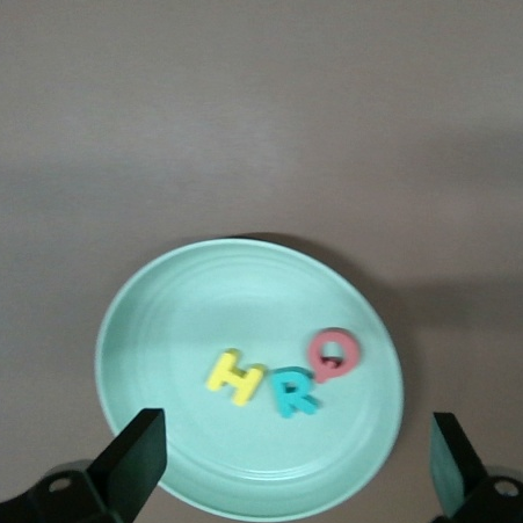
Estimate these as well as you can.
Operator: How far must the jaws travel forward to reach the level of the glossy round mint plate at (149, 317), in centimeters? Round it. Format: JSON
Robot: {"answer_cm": 14}
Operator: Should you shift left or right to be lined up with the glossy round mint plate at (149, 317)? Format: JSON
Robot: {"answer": "left"}
